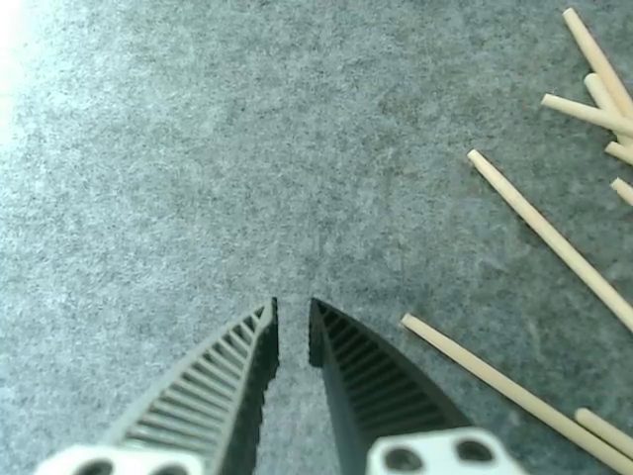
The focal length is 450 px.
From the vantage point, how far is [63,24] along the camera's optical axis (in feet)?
0.763

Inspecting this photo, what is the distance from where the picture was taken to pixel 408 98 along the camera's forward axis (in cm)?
19.6

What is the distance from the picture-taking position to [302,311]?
180 mm

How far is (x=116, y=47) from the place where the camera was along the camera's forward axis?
0.225 meters

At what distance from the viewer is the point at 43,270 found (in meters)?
0.200

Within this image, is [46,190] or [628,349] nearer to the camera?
[628,349]

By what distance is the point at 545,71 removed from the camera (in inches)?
7.54

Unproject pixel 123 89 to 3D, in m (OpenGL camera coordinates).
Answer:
(-0.093, 0.072, -0.217)

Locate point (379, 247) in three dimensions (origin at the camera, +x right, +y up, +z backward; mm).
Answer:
(26, -4, -182)

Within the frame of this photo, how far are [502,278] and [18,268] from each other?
0.208 metres

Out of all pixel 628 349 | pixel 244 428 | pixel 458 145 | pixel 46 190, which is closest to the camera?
pixel 244 428

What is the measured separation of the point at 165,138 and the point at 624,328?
203 millimetres

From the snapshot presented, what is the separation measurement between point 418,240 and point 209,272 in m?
0.088

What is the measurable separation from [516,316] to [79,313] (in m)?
0.178

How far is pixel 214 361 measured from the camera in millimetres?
103

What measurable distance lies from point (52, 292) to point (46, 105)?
94mm

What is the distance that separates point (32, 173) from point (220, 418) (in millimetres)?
184

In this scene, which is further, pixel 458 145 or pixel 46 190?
pixel 46 190

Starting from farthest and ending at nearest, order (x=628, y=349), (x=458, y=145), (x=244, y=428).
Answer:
(x=458, y=145) → (x=628, y=349) → (x=244, y=428)

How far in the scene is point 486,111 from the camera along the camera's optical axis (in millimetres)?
191

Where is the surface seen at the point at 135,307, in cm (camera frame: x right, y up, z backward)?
(-7.6, -3.0, -19.0)

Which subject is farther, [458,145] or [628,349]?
[458,145]

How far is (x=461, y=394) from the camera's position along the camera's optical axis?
0.541ft
